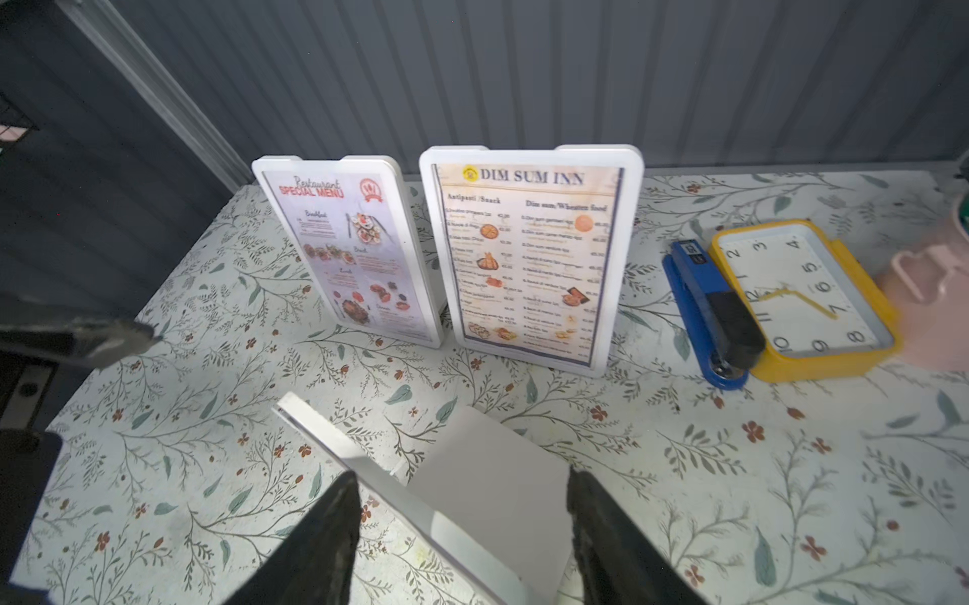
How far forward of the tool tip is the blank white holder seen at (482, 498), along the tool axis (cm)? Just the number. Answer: 14.8
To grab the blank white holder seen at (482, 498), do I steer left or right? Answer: right
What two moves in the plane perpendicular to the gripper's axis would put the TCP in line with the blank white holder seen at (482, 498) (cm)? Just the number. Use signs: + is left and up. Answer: -1.1, -21.8
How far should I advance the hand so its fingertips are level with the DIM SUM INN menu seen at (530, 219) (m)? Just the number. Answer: 0.213
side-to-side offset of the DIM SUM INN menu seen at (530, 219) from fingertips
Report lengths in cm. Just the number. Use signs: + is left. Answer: -4.7
